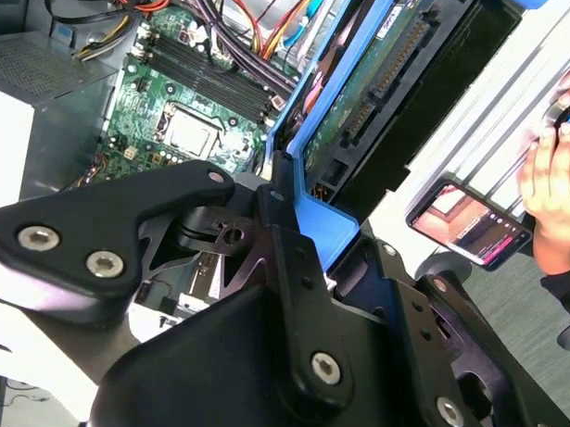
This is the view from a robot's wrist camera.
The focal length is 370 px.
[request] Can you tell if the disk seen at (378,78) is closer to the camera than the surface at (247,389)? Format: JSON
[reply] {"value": false}
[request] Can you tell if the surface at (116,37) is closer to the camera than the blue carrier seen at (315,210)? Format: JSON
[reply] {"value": false}
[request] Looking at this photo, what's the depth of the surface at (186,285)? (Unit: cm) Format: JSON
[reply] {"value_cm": 41.2}
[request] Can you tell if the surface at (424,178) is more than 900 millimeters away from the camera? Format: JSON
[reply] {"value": false}
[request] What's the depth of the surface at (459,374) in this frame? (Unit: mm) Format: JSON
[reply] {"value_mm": 101}
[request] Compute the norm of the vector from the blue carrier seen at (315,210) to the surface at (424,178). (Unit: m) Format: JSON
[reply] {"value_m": 0.375}
